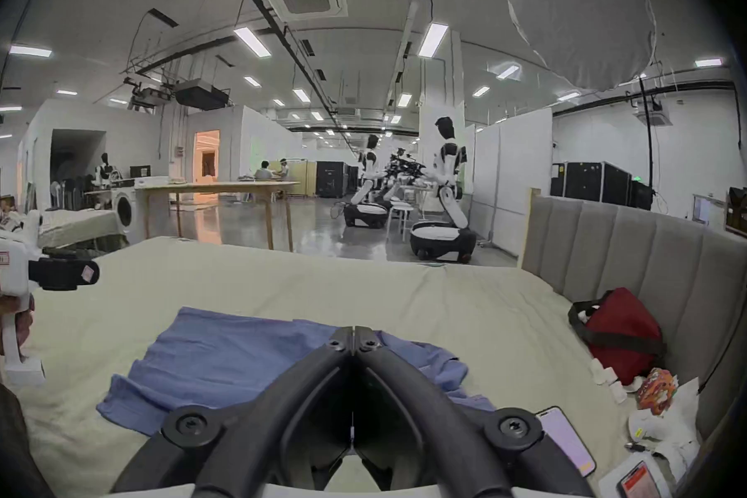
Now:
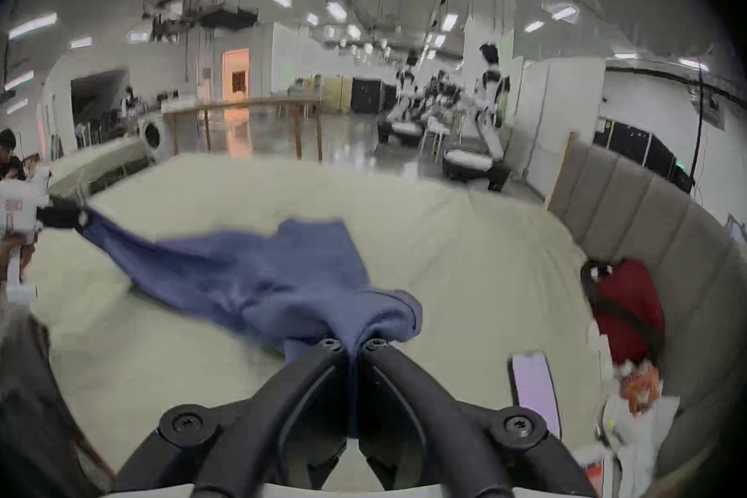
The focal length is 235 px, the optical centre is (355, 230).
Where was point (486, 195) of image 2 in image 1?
[461, 267]
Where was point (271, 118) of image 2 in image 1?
[239, 203]
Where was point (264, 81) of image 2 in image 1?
[232, 165]
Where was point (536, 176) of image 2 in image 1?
[502, 237]
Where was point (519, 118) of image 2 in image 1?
[477, 184]
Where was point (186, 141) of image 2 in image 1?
[156, 222]
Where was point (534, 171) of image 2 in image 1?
[499, 232]
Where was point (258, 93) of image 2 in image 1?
[226, 177]
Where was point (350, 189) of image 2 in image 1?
[330, 279]
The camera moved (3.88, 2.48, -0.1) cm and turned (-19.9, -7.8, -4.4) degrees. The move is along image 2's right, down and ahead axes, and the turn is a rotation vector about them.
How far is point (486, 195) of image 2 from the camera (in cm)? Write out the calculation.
In image 1: (461, 267)
Lens distortion: too large to triangulate
Estimated depth ≈ 87.3 cm
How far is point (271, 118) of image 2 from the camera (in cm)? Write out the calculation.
In image 1: (239, 203)
Lens distortion: too large to triangulate
Estimated depth ≈ 608.2 cm
